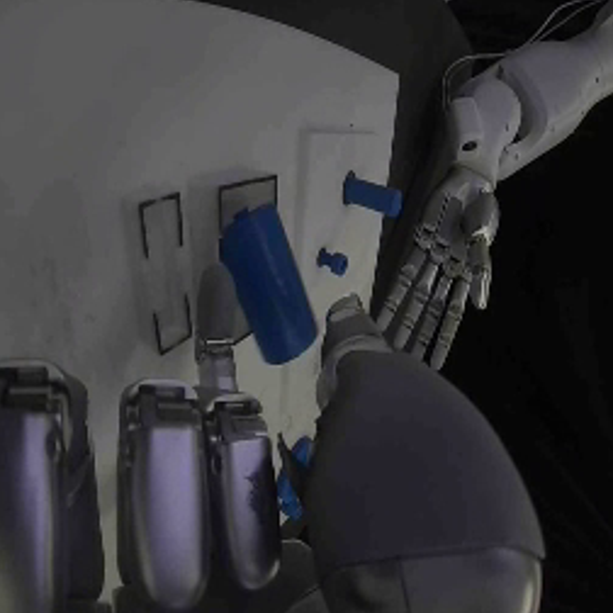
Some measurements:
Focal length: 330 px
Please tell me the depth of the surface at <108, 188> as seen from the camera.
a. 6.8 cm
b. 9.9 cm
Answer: b
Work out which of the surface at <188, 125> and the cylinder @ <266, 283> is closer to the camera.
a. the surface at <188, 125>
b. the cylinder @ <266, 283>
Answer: a
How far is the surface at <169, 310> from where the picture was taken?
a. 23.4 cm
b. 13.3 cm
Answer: b
